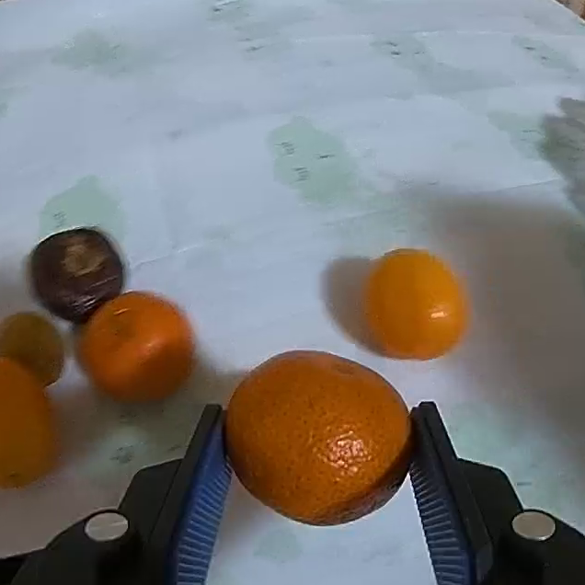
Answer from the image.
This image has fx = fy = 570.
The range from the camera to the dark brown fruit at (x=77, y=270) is 20.2 cm.
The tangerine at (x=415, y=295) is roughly 3.8 cm across.
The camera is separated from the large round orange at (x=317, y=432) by 10.2 cm.
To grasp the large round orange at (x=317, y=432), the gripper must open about 3.6 cm.
